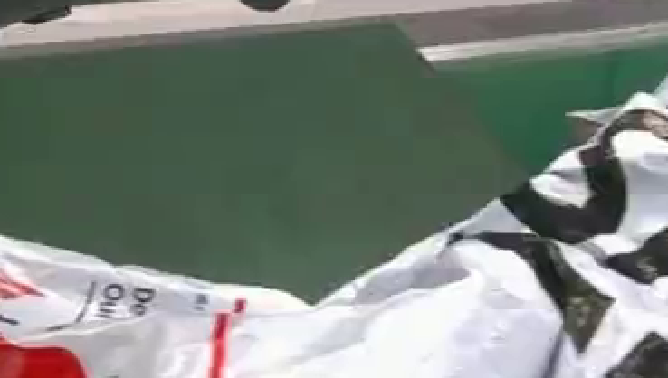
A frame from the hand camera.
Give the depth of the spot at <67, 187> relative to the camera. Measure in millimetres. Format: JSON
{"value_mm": 592}
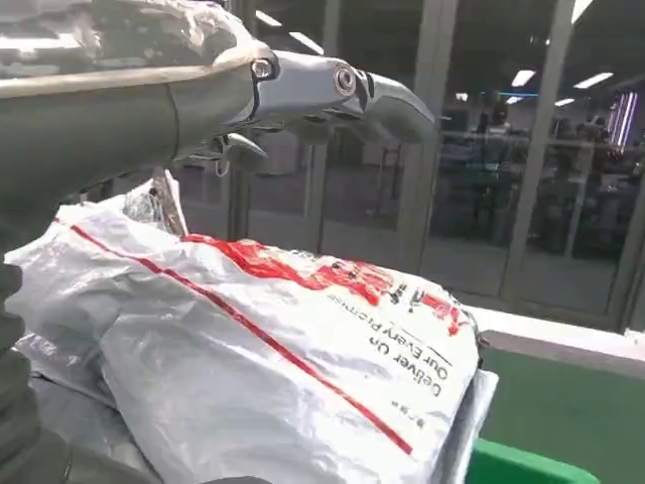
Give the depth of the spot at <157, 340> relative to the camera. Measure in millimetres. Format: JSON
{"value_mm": 228}
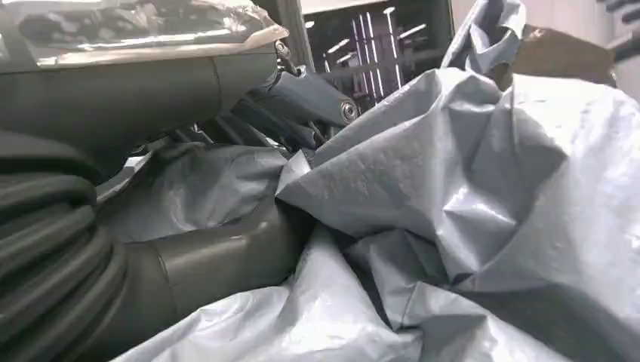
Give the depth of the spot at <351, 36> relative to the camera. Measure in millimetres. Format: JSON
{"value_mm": 3198}
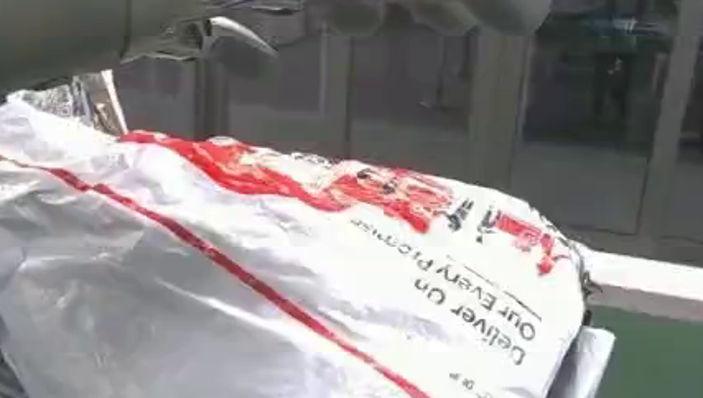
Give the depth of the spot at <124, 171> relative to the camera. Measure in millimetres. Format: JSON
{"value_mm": 264}
